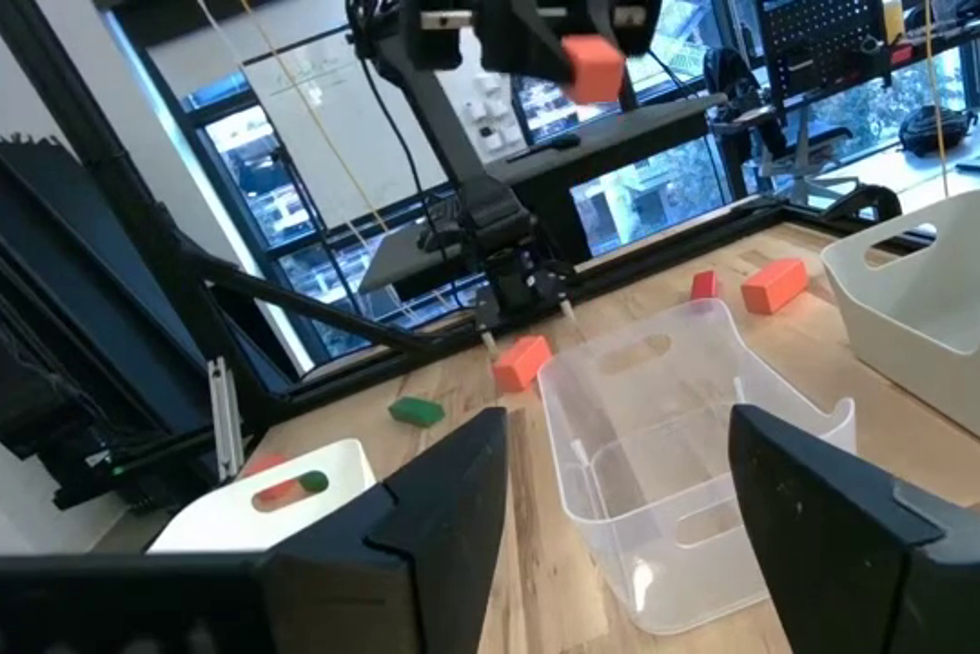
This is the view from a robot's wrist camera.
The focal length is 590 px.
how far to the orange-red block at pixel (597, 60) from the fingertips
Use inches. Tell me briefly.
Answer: I'd put it at 11.0 inches.
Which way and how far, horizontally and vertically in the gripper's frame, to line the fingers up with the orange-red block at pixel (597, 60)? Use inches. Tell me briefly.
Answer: You'd move 0.2 inches right and 3.2 inches up.
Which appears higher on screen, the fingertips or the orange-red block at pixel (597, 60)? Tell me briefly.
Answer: In the 2D image, the orange-red block at pixel (597, 60) appears higher than the fingertips.
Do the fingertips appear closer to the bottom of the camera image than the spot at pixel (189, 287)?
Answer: Yes.
